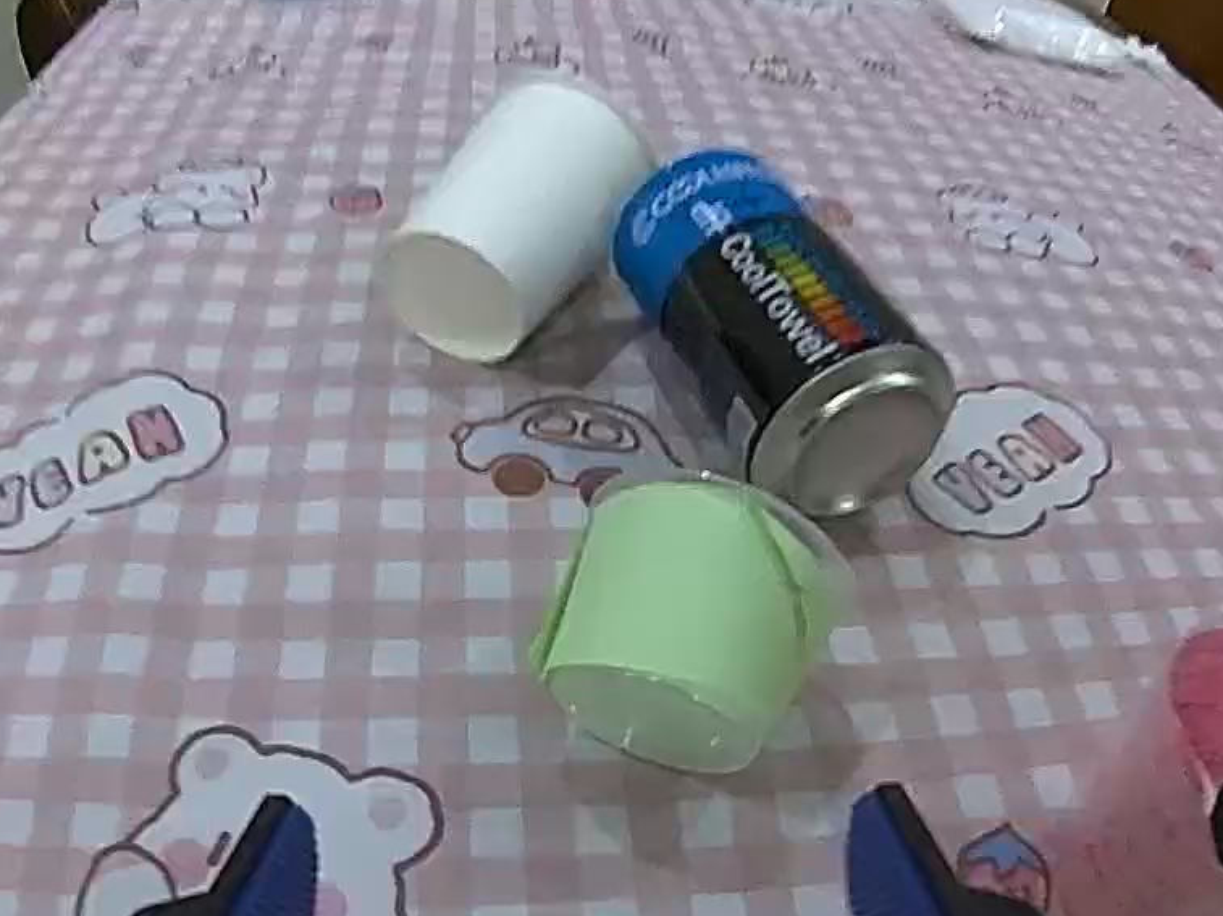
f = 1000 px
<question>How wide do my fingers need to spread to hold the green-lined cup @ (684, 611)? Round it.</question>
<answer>0.06 meters wide.</answer>
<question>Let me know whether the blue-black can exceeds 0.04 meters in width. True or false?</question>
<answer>true</answer>
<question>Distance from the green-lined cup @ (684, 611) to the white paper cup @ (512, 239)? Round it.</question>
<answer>That's roughly 0.15 meters.</answer>
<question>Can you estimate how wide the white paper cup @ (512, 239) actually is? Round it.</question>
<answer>My estimate is 0.06 meters.</answer>
